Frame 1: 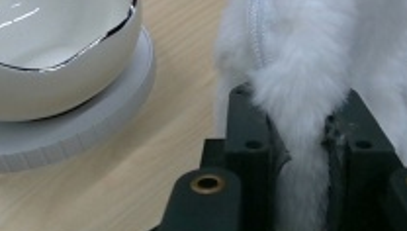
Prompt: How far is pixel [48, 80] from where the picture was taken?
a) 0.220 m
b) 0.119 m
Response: a

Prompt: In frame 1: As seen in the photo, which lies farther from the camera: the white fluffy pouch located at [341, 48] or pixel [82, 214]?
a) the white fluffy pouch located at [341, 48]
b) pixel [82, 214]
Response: b

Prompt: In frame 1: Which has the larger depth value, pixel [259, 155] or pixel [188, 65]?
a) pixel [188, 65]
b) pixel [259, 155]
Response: a

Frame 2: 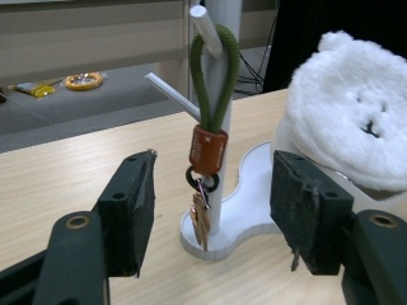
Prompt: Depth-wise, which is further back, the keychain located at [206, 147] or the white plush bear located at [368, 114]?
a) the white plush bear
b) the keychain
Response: a

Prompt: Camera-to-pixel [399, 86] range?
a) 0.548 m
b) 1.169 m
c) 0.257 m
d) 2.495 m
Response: c

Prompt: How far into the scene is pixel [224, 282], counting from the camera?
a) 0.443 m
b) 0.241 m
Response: b

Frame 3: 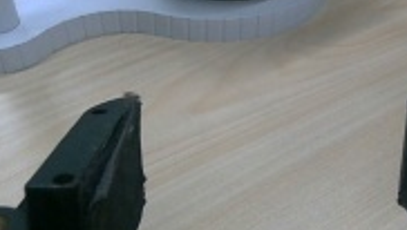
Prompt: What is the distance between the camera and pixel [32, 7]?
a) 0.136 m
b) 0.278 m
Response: b

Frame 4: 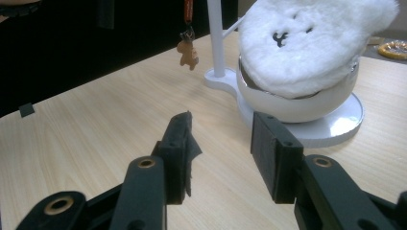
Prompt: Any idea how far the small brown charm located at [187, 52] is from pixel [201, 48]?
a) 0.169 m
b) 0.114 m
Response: a

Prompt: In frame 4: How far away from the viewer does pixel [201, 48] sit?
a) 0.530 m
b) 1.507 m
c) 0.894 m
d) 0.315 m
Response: a

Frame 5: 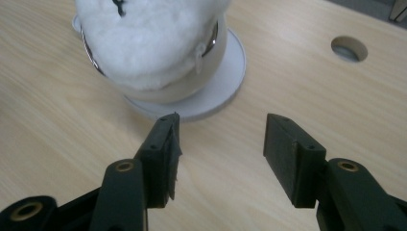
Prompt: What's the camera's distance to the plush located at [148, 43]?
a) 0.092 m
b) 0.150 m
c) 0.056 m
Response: b

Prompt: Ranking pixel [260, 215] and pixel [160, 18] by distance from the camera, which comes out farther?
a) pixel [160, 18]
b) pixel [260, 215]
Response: b

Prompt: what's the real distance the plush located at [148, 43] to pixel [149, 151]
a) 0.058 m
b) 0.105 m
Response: b

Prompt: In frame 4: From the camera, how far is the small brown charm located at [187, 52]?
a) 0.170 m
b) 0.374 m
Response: b

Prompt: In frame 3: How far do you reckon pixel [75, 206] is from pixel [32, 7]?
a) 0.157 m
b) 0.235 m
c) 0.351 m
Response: b

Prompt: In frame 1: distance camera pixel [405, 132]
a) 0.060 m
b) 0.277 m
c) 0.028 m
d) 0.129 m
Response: d

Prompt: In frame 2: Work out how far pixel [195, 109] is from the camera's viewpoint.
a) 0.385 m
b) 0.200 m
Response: b

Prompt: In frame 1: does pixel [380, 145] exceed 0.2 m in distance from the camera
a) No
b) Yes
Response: a

